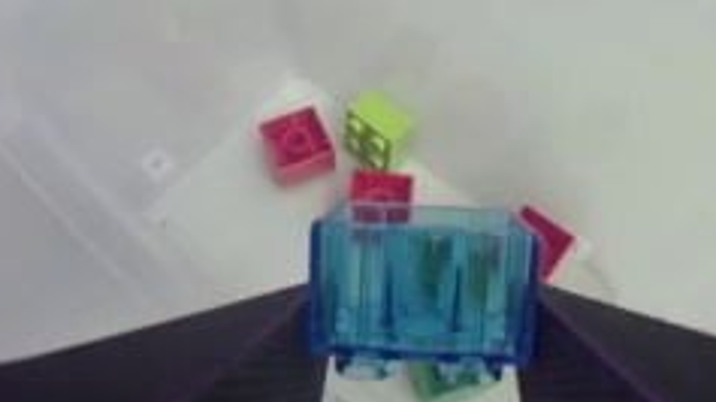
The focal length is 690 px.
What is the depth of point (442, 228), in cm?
9.6
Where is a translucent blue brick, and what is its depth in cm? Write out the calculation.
Position in the image: (427, 276)
Endpoints: (309, 288), (532, 296)
Span in pixels = √((532 − 309)² + (296 − 288)²) = 223 px
Physical span ≈ 3.1 cm
Depth = focal length × physical span / span in pixels = 690 × 3.1 / 223 = 9.6 cm
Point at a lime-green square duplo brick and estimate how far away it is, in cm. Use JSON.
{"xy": [379, 125], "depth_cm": 35.1}
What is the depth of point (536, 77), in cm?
29.5
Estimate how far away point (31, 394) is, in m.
0.04
